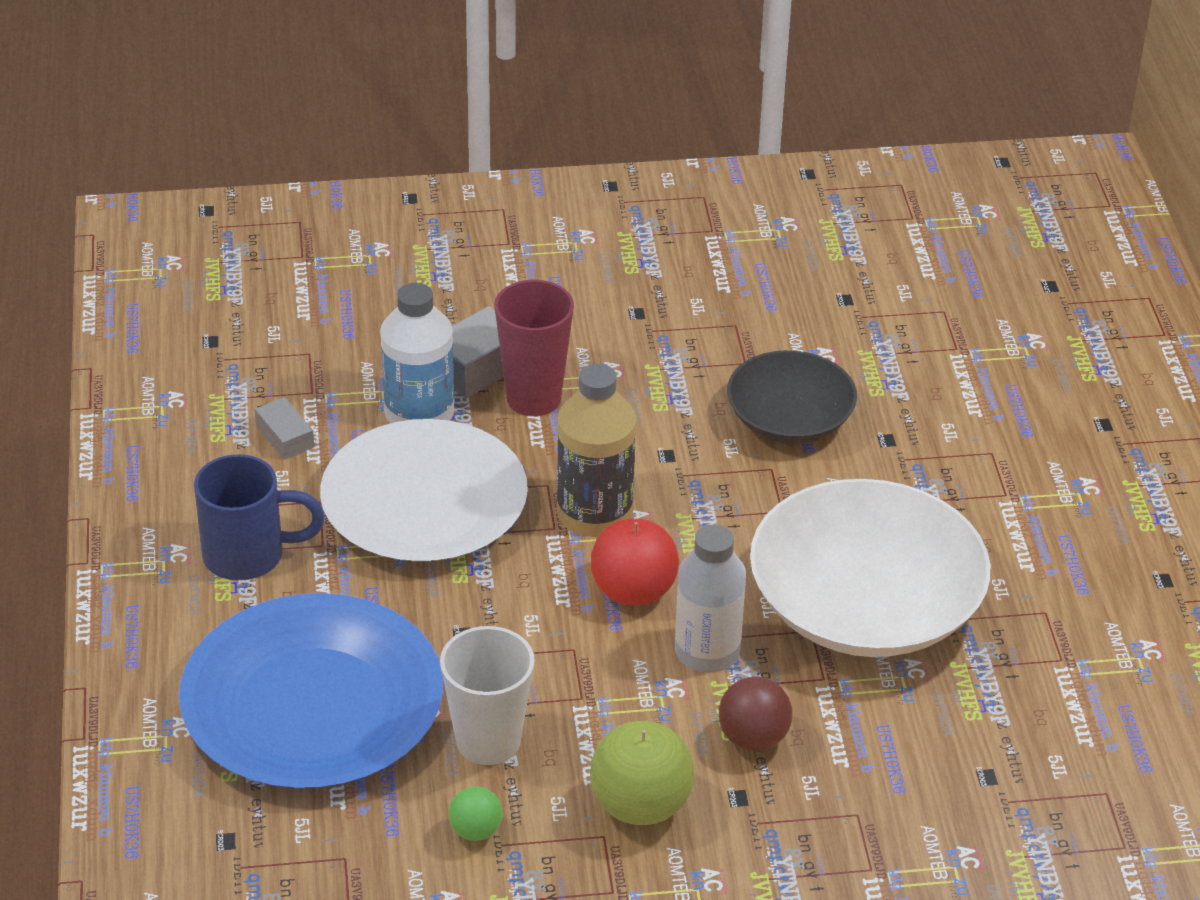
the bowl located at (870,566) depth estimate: 2.27 m
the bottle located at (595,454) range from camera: 2.23 m
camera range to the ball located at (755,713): 2.09 m
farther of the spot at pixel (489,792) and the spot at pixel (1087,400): the spot at pixel (1087,400)
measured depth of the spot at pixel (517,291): 2.37 m
